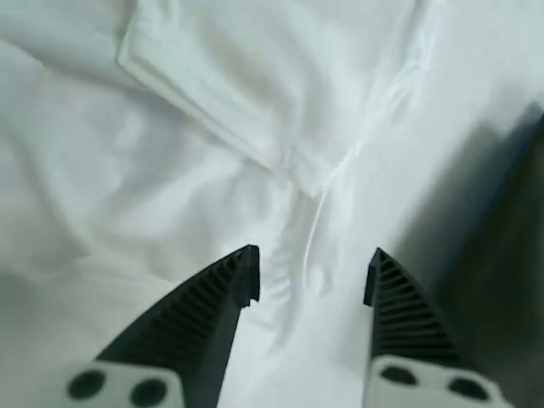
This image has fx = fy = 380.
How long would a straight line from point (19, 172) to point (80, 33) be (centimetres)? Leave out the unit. 7.6
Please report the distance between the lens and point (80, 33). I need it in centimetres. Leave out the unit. 18.6
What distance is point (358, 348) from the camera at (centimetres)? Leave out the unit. 22.4
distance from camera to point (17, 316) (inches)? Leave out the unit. 8.2
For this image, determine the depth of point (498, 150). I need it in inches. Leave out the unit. 8.2
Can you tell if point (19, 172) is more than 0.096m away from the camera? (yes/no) Yes
